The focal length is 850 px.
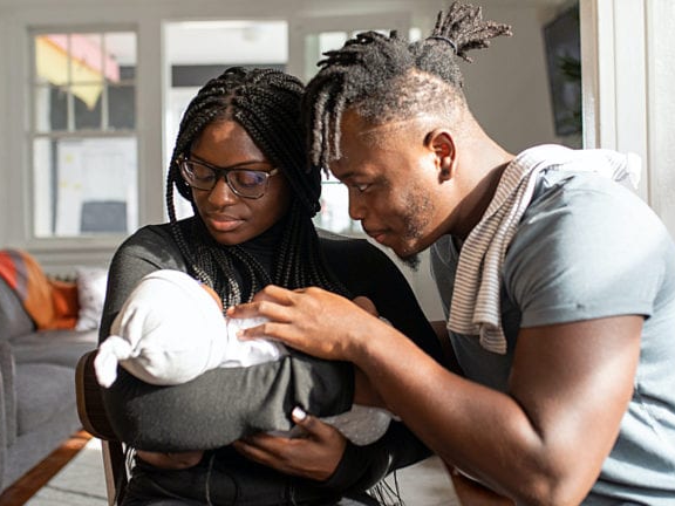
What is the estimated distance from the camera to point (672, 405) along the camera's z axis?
41.9 inches

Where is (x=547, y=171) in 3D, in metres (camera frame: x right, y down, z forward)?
(0.28, -0.11, 1.10)

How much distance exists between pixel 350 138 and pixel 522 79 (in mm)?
1231

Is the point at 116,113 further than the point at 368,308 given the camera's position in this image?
Yes

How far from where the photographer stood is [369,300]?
3.93 feet

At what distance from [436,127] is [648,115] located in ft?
2.66

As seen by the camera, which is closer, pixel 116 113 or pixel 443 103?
pixel 443 103

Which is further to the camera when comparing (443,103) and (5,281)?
(5,281)

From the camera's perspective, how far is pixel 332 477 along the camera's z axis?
1.13 m

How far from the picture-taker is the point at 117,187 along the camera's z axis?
249 inches

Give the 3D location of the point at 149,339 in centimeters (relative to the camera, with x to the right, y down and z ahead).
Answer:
(-20, 9, 91)

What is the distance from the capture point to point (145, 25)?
613 centimetres

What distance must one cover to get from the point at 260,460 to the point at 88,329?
176 inches

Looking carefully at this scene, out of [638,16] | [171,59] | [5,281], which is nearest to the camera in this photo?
[638,16]

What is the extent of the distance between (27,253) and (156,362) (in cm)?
544

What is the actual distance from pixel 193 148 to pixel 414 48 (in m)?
0.36

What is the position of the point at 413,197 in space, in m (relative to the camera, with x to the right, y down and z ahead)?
(0.10, -0.07, 1.10)

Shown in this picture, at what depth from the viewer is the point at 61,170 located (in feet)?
21.0

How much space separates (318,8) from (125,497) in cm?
515

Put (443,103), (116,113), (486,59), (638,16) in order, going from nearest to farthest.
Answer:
(443,103), (638,16), (486,59), (116,113)

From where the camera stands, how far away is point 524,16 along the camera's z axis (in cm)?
197

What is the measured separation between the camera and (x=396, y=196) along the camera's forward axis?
1.10m

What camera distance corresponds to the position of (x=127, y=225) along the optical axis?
20.8 feet
